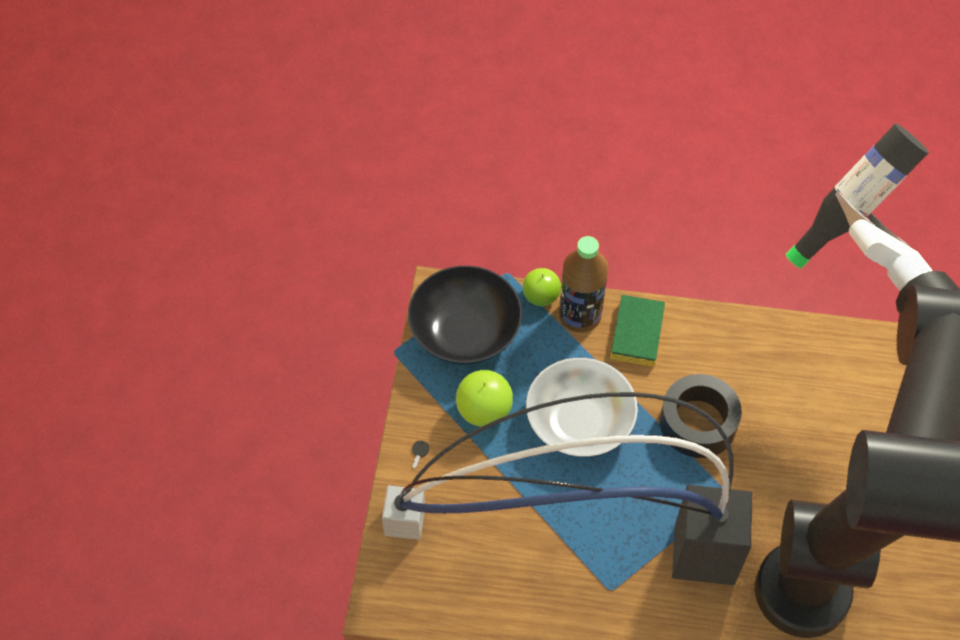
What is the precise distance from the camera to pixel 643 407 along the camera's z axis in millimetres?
2045

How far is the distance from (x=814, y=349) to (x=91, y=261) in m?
1.697

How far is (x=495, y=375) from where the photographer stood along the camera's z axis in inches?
78.43

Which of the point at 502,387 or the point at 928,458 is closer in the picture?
the point at 928,458

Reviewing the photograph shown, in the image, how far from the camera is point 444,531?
1.942 metres

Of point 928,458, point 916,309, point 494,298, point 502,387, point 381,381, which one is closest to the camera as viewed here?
point 928,458

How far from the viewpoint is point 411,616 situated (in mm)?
1876

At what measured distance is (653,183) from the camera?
3.167 meters

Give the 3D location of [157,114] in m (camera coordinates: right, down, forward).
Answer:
(-0.777, -0.495, 3.278)

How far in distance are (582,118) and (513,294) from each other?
127.5 cm

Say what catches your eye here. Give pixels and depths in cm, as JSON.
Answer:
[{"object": "bottle", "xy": [583, 287], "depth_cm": 200.4}]

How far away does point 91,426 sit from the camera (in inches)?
111.78

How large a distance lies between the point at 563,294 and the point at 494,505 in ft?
1.522

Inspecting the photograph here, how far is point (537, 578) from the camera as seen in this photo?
190.5 centimetres

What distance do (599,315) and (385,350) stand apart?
3.035 feet

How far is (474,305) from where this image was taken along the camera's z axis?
6.992 feet

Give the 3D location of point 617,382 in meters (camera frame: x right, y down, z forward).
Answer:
(0.205, 0.093, 2.028)

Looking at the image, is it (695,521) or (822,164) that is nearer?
(695,521)
